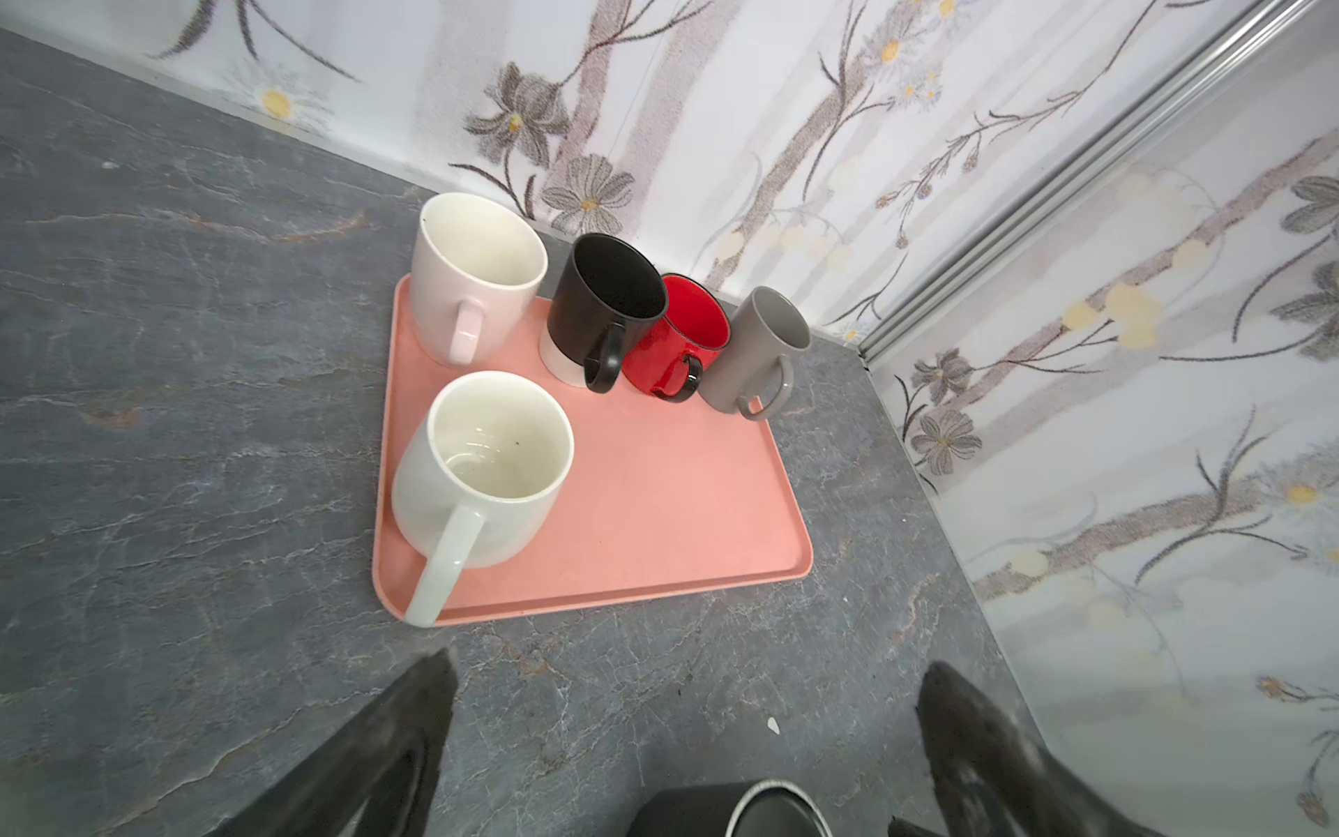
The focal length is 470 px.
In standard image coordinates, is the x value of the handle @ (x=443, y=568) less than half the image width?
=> Yes
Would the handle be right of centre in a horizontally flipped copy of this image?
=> Yes
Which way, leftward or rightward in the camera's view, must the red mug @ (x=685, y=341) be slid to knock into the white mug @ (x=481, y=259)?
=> Leftward
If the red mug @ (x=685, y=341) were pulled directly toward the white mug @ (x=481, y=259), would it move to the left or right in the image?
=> Left
